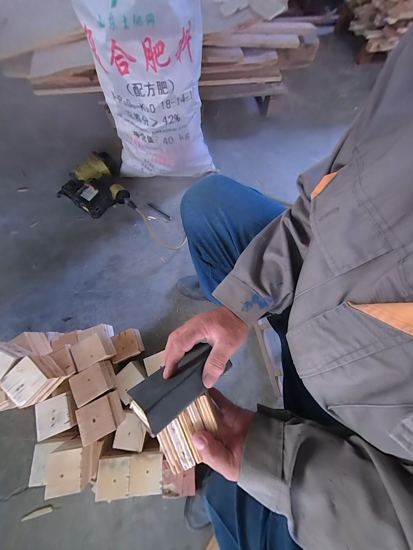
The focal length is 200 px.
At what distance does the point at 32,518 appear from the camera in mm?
595

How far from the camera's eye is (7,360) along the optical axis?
0.519m

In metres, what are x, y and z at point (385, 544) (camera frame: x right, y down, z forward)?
(0.180, 0.271, 0.198)

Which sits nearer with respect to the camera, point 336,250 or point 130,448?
point 336,250

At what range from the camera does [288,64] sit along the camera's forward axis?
1.057 metres

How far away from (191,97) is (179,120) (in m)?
0.078

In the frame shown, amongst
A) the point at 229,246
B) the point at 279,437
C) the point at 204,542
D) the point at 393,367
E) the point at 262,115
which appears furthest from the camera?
the point at 262,115

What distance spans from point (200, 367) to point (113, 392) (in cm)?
49.8

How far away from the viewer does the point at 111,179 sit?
910mm

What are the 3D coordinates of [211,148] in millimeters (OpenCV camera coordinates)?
(23, -640, 997)

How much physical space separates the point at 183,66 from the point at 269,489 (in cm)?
99.3

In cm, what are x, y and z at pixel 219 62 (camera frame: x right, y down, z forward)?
(5.5, -90.9, 84.3)

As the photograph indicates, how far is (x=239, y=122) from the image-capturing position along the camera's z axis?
3.574 feet

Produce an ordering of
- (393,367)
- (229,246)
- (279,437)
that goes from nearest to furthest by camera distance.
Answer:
(393,367)
(279,437)
(229,246)

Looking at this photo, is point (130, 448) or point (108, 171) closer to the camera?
point (130, 448)

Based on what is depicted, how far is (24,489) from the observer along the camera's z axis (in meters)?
0.620

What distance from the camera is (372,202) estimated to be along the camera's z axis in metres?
0.184

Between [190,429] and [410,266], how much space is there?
313mm

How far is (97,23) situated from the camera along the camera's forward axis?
49.5cm

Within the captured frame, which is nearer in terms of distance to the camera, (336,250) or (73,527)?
(336,250)

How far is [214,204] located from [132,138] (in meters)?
0.653

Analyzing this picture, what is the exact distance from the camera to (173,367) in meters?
0.277

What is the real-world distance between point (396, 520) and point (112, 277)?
2.982 feet
